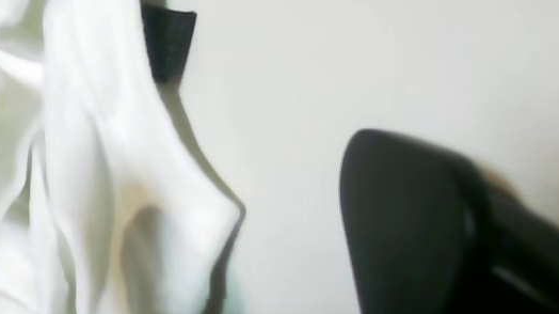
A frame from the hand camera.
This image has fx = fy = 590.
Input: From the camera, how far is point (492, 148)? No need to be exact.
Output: It's about 5 in away.
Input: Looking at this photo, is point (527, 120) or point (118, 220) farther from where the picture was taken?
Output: It's point (118, 220).
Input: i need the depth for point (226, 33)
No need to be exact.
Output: Roughly 6 in.
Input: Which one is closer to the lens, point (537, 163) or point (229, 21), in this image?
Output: I'd say point (537, 163).
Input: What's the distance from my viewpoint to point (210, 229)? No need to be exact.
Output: About 6 in.
